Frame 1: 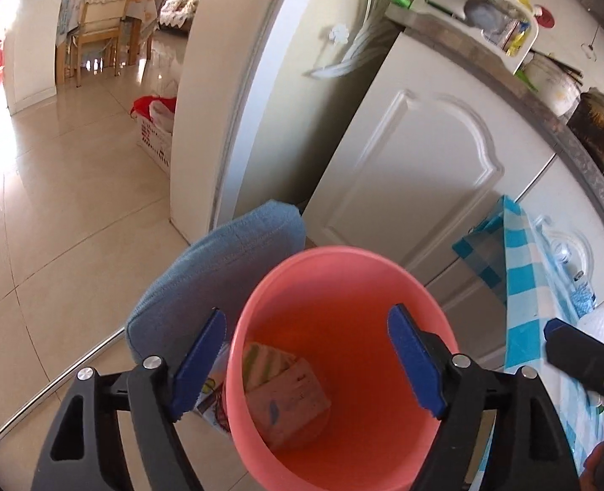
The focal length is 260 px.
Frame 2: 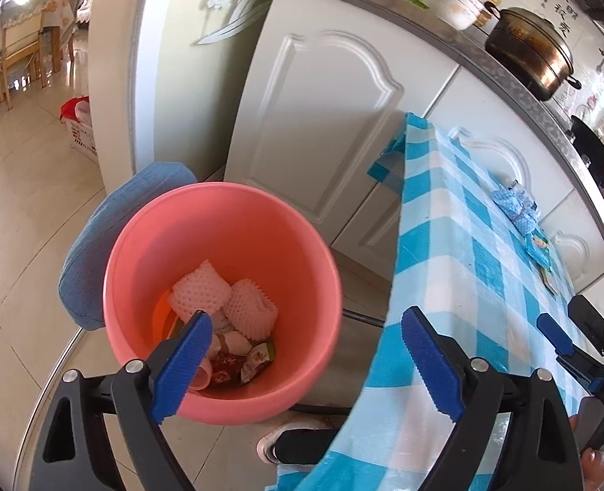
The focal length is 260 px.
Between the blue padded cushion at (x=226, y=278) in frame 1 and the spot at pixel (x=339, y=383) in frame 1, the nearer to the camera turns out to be the blue padded cushion at (x=226, y=278) in frame 1.
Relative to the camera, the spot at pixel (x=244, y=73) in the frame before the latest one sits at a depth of 12in.
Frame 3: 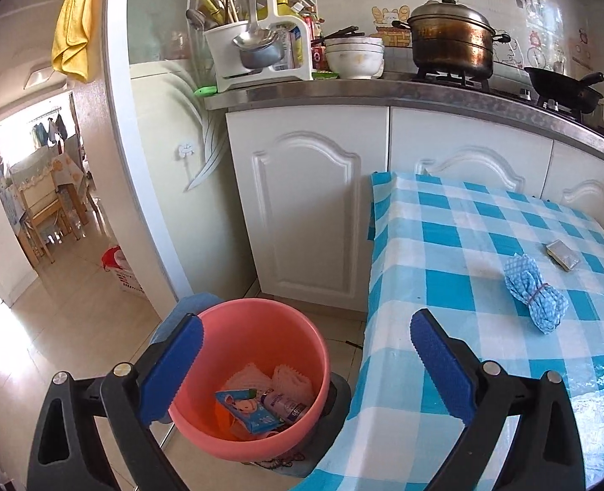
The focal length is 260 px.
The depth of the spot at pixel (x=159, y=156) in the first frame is 34in.
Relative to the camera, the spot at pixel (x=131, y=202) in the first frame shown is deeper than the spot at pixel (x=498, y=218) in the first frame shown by 14in.
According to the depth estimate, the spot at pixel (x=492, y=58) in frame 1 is 11in from the camera.
